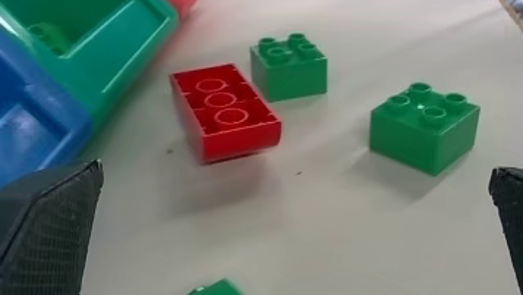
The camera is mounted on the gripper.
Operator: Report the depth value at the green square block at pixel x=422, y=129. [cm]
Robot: 22.3 cm
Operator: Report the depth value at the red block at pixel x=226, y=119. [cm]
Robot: 24.0 cm
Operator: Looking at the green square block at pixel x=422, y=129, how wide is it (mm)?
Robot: 42 mm
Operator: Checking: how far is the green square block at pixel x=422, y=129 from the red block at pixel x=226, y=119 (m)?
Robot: 0.079 m
